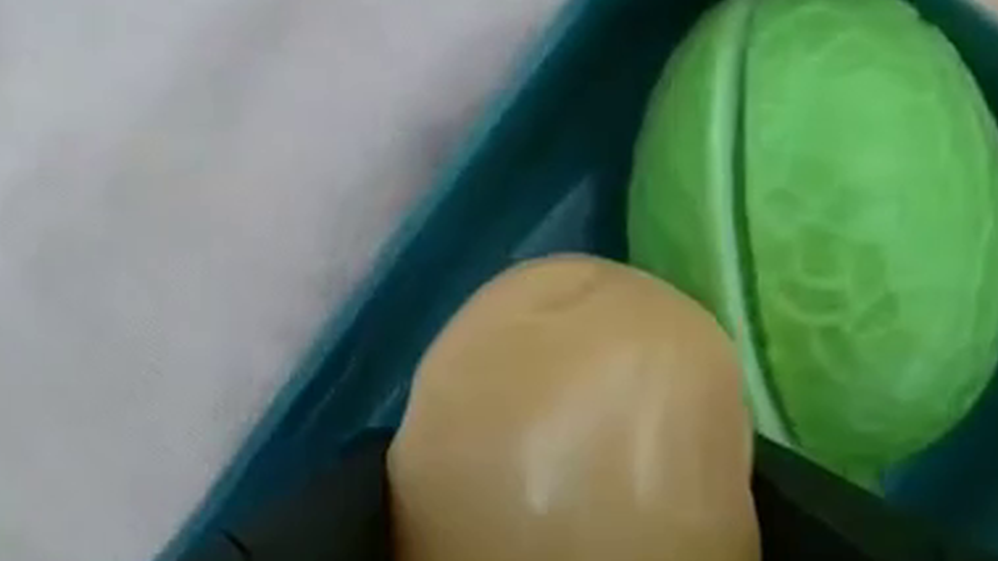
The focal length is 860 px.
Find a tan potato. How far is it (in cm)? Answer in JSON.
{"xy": [570, 528], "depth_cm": 7.4}
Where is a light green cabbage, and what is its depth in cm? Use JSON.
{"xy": [833, 219], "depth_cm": 10.2}
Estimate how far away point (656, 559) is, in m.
0.074
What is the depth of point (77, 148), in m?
0.134
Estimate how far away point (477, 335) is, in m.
0.083
